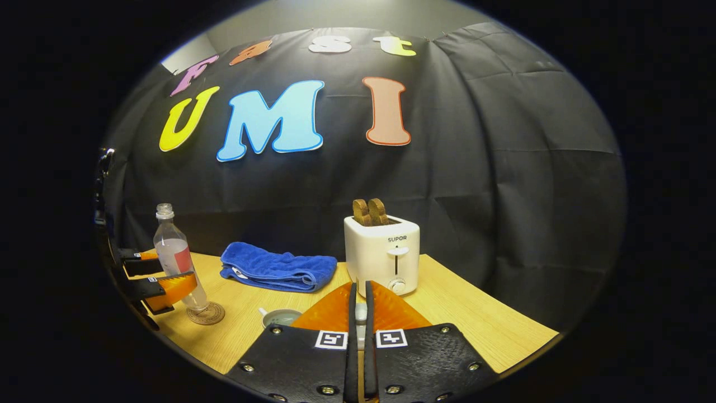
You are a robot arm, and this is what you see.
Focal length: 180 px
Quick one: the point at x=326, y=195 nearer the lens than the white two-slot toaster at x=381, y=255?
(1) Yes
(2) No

(2) No

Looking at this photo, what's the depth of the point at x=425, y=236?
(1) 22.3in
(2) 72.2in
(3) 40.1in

(1) 22.3in

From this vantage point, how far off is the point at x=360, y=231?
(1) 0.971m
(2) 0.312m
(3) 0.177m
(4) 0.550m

(2) 0.312m

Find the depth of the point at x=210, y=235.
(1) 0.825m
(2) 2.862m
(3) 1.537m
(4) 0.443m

(4) 0.443m

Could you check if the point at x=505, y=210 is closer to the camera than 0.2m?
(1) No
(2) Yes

(1) No

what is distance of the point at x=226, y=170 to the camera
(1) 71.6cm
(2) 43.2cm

(2) 43.2cm

